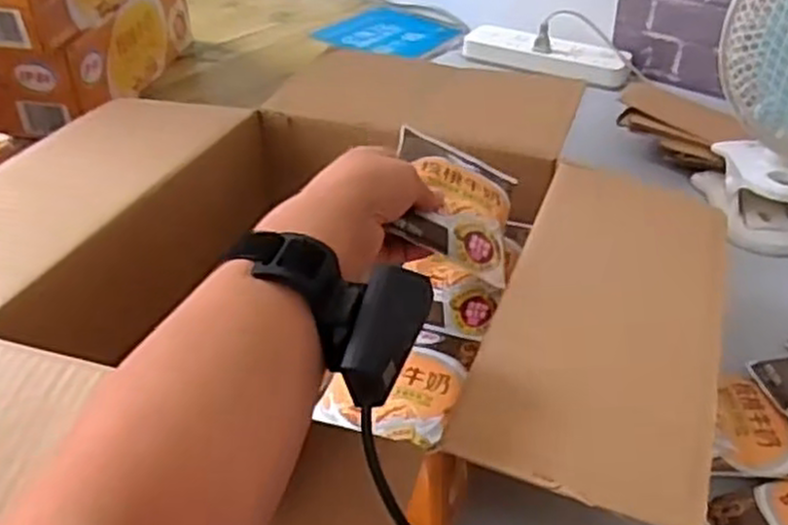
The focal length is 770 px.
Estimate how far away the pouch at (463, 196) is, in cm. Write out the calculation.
Edge pixels: (404, 125), (501, 290)
True size ≈ 13.8 cm
Size in the image = √((501 − 404)² + (290 − 125)²) = 191 px
Distance = focal length × true size / size in the image = 770 × 13.8 / 191 = 55.6 cm
